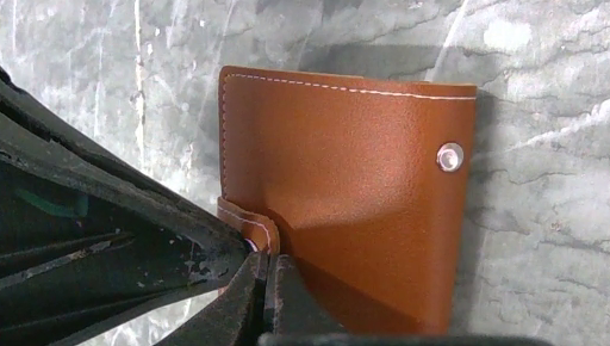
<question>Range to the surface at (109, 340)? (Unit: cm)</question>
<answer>28.0 cm</answer>
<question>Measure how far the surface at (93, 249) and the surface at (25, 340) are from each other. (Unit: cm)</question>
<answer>3.1 cm</answer>
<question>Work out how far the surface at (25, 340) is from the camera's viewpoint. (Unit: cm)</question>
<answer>12.9 cm</answer>
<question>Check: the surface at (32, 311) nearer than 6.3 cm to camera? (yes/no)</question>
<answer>no</answer>
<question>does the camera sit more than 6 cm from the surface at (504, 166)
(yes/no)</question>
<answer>yes</answer>
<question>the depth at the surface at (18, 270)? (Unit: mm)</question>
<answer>123 mm</answer>
